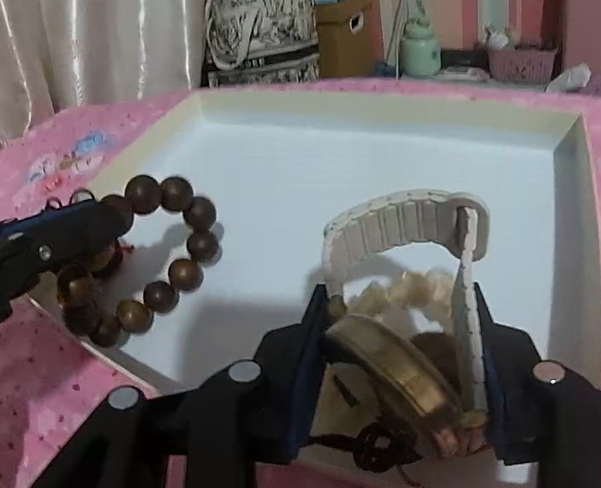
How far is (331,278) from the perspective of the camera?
11.6 cm

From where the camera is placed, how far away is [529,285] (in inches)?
7.15

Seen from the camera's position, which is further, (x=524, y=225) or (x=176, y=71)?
(x=176, y=71)

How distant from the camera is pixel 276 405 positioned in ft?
0.266

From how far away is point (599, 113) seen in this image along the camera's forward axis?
0.252 meters

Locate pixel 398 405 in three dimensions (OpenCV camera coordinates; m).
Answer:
(0.018, 0.033, 0.079)

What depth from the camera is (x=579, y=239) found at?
17.7 centimetres

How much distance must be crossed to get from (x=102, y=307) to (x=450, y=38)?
3.728 feet

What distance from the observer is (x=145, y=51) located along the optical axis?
2.299 ft

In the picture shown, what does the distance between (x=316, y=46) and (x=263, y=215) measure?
0.734m

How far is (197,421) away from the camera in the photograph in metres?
0.072

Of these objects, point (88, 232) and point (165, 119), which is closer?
point (88, 232)

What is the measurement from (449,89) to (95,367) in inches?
12.88

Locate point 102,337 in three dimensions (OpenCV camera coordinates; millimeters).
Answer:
(-104, 50, 196)

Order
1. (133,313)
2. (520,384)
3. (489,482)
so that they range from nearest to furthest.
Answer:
(520,384)
(489,482)
(133,313)

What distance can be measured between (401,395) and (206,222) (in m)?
0.164

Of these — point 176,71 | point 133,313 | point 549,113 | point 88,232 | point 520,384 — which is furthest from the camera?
point 176,71

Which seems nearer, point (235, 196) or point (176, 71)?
point (235, 196)

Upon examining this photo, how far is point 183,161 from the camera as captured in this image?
34.0 cm

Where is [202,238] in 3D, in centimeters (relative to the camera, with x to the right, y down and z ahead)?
(-5.4, -0.2, 22.6)

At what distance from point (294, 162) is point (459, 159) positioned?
0.385ft

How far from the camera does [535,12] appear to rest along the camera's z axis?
34.22 inches

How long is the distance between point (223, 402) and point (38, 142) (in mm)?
540
